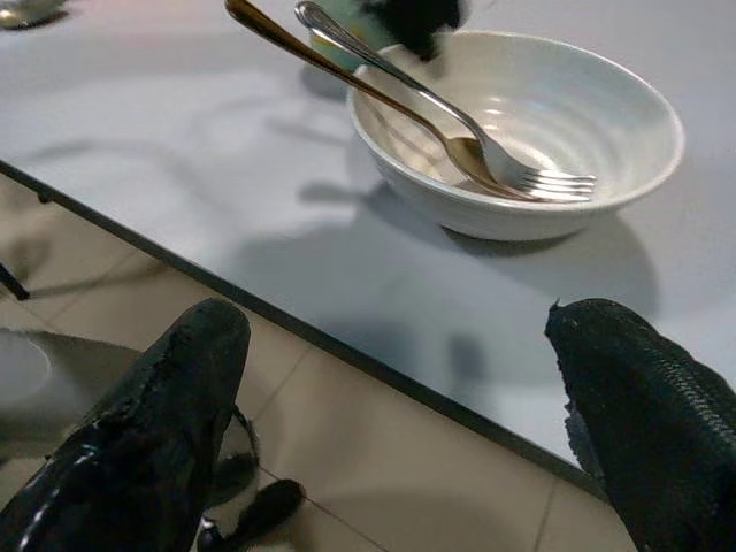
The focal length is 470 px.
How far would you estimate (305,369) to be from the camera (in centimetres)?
89.6

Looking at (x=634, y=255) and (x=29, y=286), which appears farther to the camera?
(x=29, y=286)

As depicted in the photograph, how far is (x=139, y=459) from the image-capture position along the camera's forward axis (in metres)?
0.061

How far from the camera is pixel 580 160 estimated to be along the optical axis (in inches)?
9.43

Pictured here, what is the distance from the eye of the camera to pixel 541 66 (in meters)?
0.247

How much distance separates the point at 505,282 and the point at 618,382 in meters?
0.140

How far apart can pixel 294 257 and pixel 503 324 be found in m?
0.099

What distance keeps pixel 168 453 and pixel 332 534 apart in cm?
81.7

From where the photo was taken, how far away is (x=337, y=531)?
2.545ft

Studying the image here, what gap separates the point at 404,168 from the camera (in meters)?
0.183

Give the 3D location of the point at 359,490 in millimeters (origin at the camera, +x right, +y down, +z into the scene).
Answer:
(-19, 374, 805)

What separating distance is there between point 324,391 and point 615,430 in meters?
0.836

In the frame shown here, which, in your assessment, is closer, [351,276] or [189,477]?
[189,477]

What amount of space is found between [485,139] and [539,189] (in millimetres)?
36

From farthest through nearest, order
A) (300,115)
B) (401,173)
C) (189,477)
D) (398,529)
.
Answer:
(398,529) → (300,115) → (401,173) → (189,477)

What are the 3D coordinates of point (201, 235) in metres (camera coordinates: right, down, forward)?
(-0.084, -0.019, 0.235)

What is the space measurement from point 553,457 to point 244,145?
8.91 inches

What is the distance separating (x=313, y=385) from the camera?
0.882 metres

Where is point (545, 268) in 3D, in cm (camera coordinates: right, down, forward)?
(8.0, -0.2, 21.5)

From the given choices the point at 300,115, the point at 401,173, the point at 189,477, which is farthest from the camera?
the point at 300,115

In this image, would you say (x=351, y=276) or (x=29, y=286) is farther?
(x=29, y=286)

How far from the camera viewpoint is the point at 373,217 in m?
0.237

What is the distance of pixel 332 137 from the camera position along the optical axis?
10.98 inches
